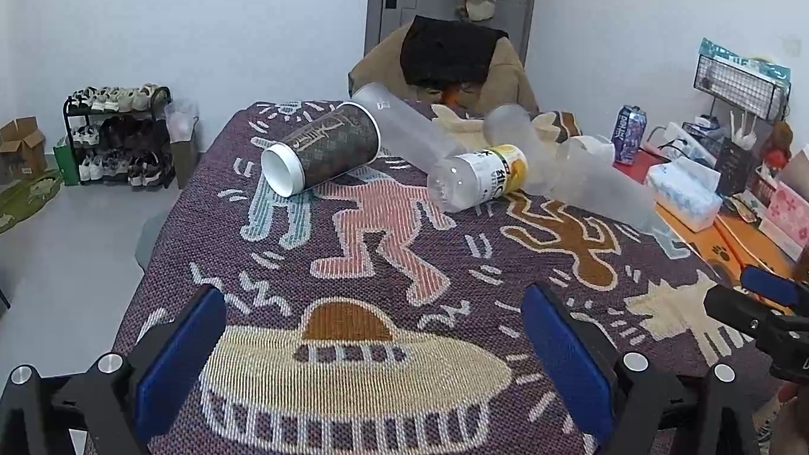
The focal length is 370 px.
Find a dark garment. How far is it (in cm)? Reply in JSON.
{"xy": [442, 54], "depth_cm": 107.6}
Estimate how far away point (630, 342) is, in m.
0.249
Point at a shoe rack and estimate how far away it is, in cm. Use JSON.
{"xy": [160, 97], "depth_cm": 159.7}
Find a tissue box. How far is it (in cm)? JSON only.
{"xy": [678, 192], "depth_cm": 44.4}
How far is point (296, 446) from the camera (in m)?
0.179
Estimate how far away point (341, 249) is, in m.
0.350
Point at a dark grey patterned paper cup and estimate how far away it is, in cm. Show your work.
Location: (339, 141)
Edges: (269, 183), (374, 122)
Apparent span = √((374 - 269)² + (183 - 122)²) = 121 px
True span ≈ 15.1 cm
Depth = focal length · true span / apparent span = 370 · 15.1 / 121 = 46.2 cm
